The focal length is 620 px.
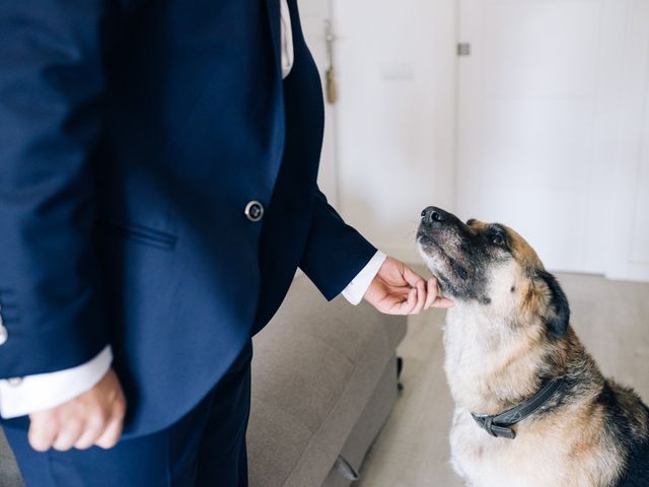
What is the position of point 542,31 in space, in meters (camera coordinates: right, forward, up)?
(1.13, 3.20, 1.10)

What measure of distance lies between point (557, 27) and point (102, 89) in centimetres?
312

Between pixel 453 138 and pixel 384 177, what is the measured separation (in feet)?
1.49

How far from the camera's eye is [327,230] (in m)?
1.02

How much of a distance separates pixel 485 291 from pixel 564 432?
345 millimetres

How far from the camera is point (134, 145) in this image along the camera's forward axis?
649mm

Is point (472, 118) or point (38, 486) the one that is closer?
point (38, 486)

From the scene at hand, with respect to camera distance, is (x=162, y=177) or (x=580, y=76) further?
(x=580, y=76)

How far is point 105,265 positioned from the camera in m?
0.64

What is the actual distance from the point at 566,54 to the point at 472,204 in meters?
0.94

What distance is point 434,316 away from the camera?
10.0 feet

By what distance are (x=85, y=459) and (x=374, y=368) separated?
4.14 ft

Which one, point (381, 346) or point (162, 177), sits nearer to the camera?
point (162, 177)

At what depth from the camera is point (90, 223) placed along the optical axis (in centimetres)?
58

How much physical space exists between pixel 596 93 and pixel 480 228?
2.11 metres

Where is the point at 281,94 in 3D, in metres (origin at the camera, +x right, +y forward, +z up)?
(-0.05, 0.71, 0.17)

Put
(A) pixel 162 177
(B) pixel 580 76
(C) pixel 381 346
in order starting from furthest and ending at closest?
(B) pixel 580 76
(C) pixel 381 346
(A) pixel 162 177

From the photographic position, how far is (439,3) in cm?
326

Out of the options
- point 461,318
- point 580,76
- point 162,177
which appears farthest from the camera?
point 580,76

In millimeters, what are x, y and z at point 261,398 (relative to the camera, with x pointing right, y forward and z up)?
(-151, 1468, -367)

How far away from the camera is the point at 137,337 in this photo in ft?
2.15

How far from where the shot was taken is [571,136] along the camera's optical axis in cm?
331

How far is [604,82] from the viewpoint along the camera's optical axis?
10.4 feet
